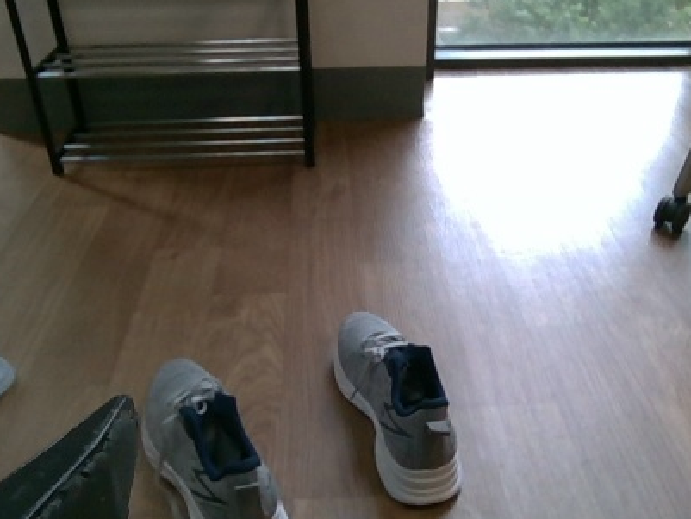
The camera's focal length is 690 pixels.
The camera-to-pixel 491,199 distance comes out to 48.1 inches.
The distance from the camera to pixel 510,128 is 58.8 inches.
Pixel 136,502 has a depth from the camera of 27.3 inches.
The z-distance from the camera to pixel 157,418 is 27.0 inches.
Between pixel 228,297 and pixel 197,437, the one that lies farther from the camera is pixel 228,297.
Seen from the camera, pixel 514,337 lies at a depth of 35.1 inches.
